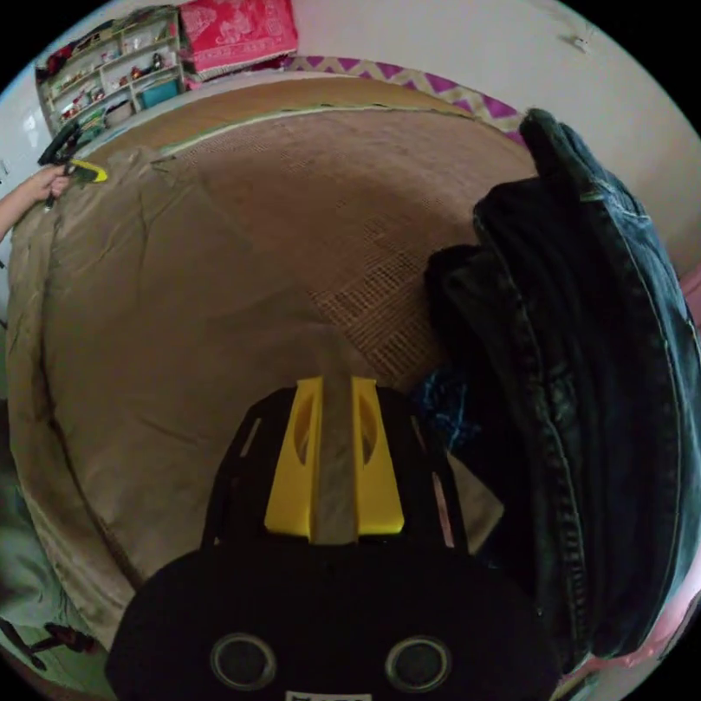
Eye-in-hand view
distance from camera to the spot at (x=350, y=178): 13.9 inches
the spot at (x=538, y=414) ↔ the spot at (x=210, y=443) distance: 8.8 inches
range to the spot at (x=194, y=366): 7.0 inches
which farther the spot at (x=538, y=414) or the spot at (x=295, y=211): the spot at (x=295, y=211)
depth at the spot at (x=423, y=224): 12.9 inches
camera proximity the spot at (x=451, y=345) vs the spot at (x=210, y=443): the spot at (x=210, y=443)
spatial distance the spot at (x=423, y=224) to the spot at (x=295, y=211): 7.1 inches
